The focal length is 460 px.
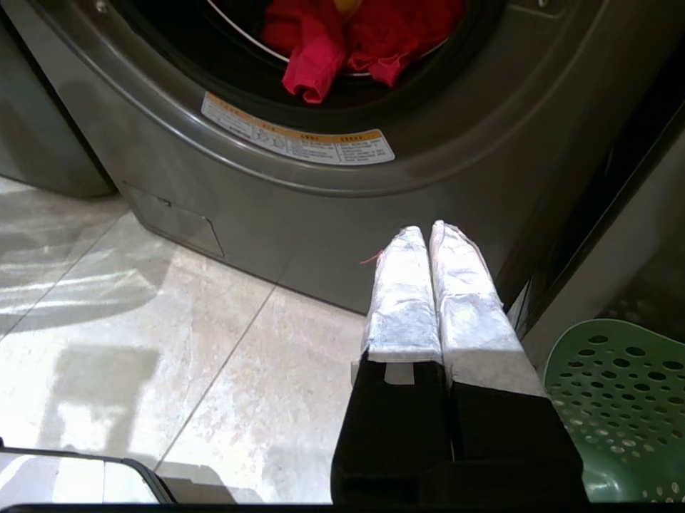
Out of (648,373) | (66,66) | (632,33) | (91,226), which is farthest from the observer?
(91,226)

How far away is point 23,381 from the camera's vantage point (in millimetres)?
754

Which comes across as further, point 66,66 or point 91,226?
point 91,226

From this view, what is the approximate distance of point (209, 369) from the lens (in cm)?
75.9

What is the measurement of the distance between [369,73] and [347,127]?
0.263 feet

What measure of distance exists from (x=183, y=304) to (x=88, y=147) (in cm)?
31.5

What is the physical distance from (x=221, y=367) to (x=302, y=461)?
19.9 centimetres

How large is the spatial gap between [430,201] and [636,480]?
20.32 inches

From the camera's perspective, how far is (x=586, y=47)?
0.31 metres

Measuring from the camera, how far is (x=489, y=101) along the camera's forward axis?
38.8cm

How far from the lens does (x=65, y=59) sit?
1.863ft

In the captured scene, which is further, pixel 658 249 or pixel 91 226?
pixel 91 226

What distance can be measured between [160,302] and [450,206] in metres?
0.56

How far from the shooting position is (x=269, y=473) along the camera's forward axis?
2.199 feet

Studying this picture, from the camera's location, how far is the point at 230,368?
2.492 ft

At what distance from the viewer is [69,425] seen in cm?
71.4

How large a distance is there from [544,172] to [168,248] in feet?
2.29

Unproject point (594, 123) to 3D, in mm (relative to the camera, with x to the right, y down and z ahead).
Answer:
(209, -111, 363)

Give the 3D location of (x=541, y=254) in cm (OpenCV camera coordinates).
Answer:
(24.0, -0.3, 53.6)

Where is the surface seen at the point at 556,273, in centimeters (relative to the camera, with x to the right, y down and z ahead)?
(26.6, 2.1, 55.0)

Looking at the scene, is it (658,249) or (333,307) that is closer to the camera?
(658,249)

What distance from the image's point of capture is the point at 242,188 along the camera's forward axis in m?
0.62

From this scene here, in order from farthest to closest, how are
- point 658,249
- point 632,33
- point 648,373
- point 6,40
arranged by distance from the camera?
point 6,40, point 648,373, point 658,249, point 632,33
